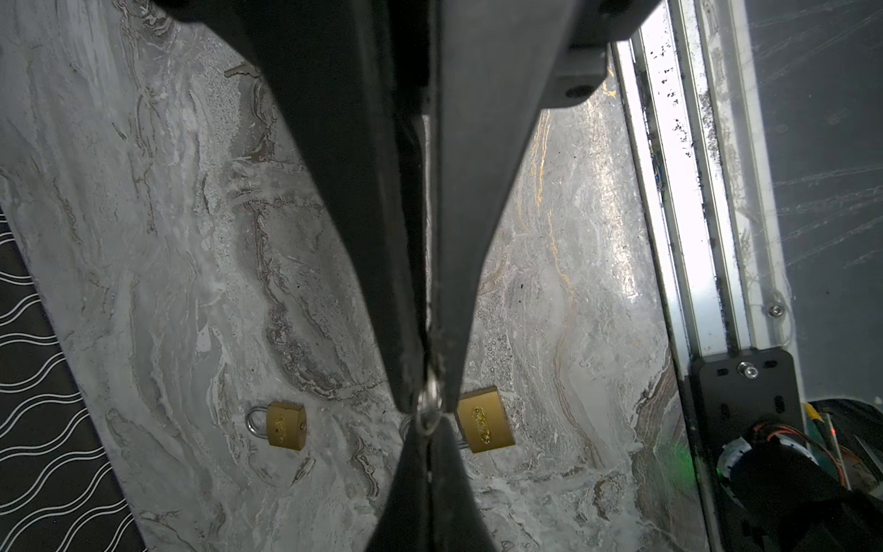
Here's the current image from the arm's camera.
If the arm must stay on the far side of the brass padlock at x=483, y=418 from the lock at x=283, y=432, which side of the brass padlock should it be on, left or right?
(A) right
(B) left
A
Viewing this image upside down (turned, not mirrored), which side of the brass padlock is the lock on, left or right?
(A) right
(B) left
A
